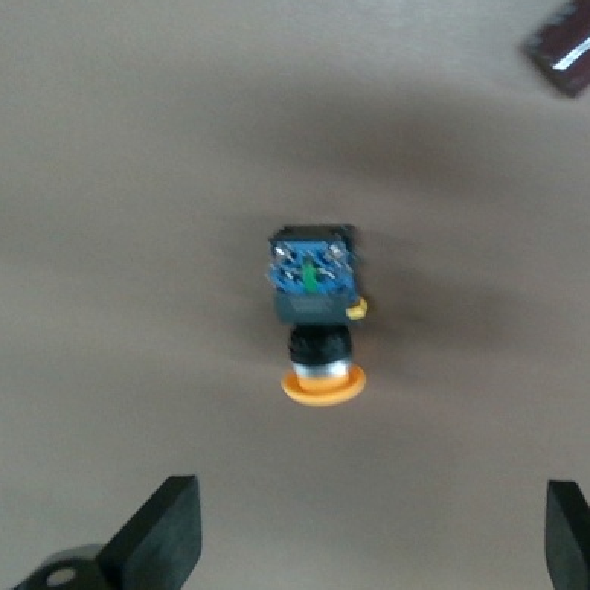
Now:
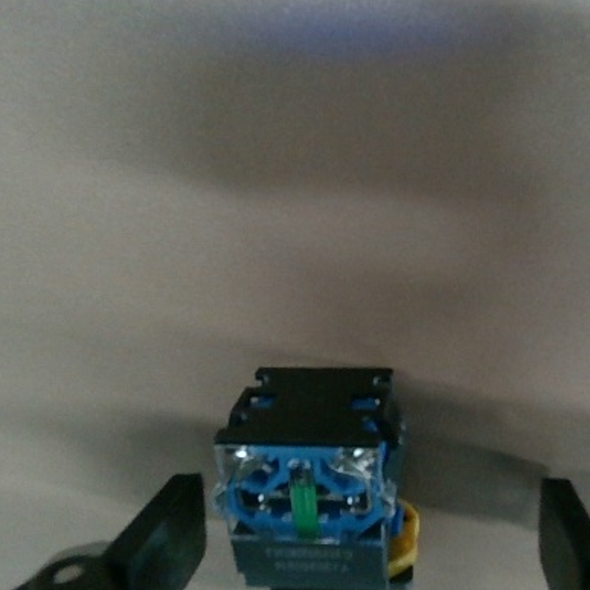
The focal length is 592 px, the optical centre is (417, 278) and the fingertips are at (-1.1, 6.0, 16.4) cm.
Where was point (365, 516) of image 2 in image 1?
[338, 282]
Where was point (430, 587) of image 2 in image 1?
[376, 357]
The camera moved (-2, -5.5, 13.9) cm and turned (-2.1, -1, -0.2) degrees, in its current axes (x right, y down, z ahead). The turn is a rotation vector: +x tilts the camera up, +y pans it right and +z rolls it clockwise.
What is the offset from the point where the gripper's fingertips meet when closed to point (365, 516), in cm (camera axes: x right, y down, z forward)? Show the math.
Same point in image 1: (338, 282)
Lens distortion: small
With the camera's turn undone = (338, 282) rotated by (2.1, 1, 0.2) degrees = (348, 260)
Parallax in y = 260 - 516 = -256 px
Pixels from centre = 260 - 278 = -18 px
Depth = (focal length * move down - pixels from centre * move ahead) / parallax = (592 * (-5.5) - (-18) * 13.9) / (-256) = (-3256 - (-250.2)) / (-256) = -3005.8 / (-256) = 11.7 cm
Right of the camera = (x - centre x) * depth / focal length = (365 - 417) * 11.7 / 592 = -1.0 cm
Down from the camera = (y - centre y) * depth / focal length = (516 - 278) * 11.7 / 592 = 4.7 cm
From the fingertips = (right, down, depth) - fingertips = (-1.0, 4.7, 11.7) - (-1.1, 6.0, 16.4) = (0.1, -1.3, -4.7) cm
Between the fingers? maybe
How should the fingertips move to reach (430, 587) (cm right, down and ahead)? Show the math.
Same point in image 1: (376, 357)
Lens distortion: small
With the camera's turn undone = (376, 357) rotated by (2.1, 1, 0.2) degrees = (386, 335)
Parallax in y = 335 - 587 = -252 px
Pixels from centre = 335 - 278 = 57 px
Depth = (focal length * move down - pixels from centre * move ahead) / parallax = (592 * (-5.5) - 57 * 13.9) / (-252) = (-3256 - 792.3) / (-252) = -4048.3 / (-252) = 16.1 cm
Right of the camera = (x - centre x) * depth / focal length = (430 - 417) * 16.1 / 592 = 0.4 cm
Down from the camera = (y - centre y) * depth / focal length = (587 - 278) * 16.1 / 592 = 8.4 cm
From the fingertips = (right, down, depth) - fingertips = (0.4, 8.4, 16.1) - (-1.1, 6.0, 16.4) = (1.5, 2.4, -0.3) cm
Between the fingers? no
